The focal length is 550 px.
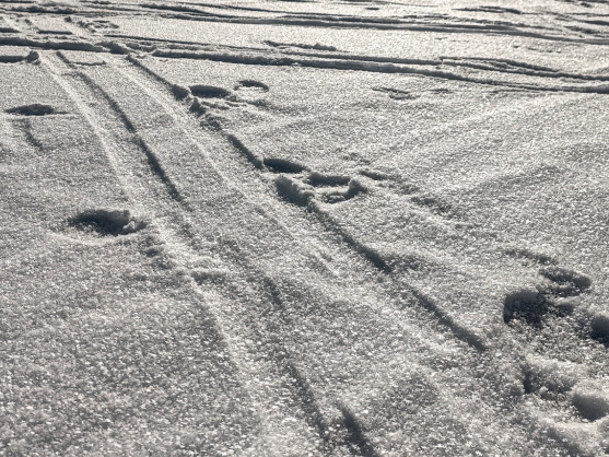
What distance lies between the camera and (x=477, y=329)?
1297 mm

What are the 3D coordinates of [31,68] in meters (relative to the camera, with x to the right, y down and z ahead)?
(-1.51, -0.88, 2.88)

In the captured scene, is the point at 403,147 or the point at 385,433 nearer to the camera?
the point at 385,433

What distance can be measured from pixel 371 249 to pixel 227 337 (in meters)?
0.50

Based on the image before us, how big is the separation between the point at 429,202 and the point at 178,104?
1.30 metres

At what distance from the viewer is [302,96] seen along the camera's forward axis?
8.57 feet

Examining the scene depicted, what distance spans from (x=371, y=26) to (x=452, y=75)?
114 cm

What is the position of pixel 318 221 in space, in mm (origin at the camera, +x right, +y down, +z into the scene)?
(39, -25, 1677)

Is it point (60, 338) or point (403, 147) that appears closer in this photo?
point (60, 338)

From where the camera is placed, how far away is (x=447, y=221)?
5.54ft

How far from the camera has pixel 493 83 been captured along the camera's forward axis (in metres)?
2.83

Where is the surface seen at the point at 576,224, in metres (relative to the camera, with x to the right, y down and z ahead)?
(0.80, -0.02, 1.70)

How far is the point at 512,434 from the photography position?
3.53 ft

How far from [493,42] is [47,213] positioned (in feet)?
9.59

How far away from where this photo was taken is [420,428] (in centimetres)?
108

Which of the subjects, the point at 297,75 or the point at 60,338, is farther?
the point at 297,75

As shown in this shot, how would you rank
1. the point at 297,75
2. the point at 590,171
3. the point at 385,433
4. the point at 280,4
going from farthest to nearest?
the point at 280,4 > the point at 297,75 > the point at 590,171 > the point at 385,433

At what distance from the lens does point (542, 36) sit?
3.63 m

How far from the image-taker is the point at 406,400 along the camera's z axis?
1.13m

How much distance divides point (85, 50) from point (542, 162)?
2628mm

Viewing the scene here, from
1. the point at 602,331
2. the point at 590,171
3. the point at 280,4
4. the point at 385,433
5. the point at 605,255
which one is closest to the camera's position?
the point at 385,433

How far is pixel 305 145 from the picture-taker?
84.1 inches

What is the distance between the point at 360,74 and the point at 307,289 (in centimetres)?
182
